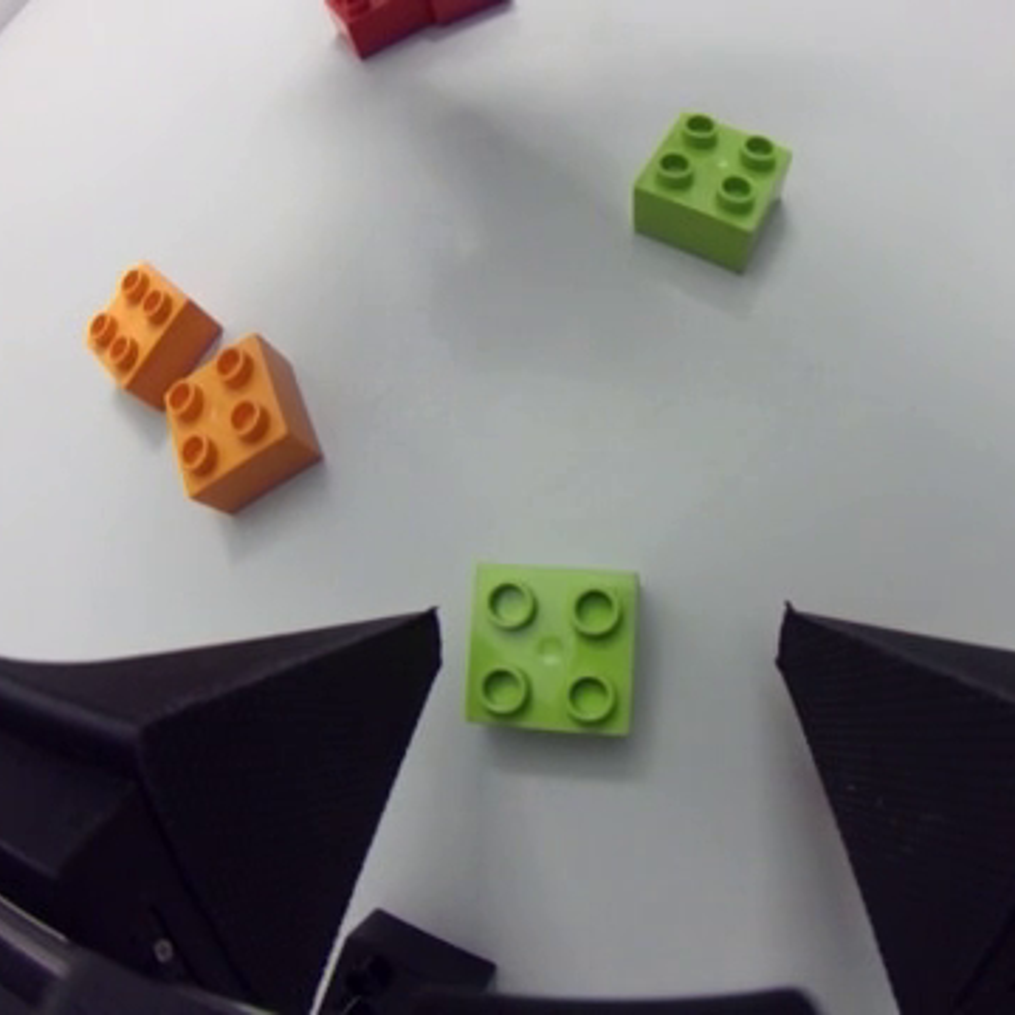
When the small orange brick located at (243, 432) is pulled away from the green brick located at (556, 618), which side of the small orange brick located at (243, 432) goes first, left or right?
Left.
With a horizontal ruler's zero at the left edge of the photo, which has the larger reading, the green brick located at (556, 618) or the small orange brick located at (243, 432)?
The green brick.
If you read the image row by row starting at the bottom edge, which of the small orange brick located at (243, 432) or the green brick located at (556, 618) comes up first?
The green brick.
